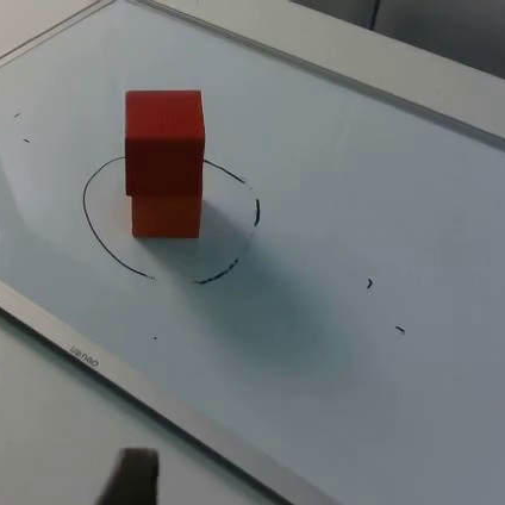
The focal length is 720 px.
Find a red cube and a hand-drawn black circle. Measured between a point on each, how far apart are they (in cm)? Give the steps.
Red cube: pixel (164, 145), depth ≈ 45.0 cm
Hand-drawn black circle: pixel (238, 179), depth ≈ 57.1 cm
Offset across the image ≈ 6.1 cm
Depth offset = 57.1 − 45.0 = 12.1 cm
Straight-line distance = √(offset across the image² + depth offset²) = √(6.1² + 12.1²) = 13.6 cm
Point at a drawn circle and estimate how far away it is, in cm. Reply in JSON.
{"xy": [201, 261], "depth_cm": 51.3}
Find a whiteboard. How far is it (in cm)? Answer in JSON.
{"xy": [340, 322], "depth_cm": 48.0}
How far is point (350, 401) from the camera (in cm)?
44.1
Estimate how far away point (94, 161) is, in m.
0.585
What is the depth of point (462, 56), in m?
0.769
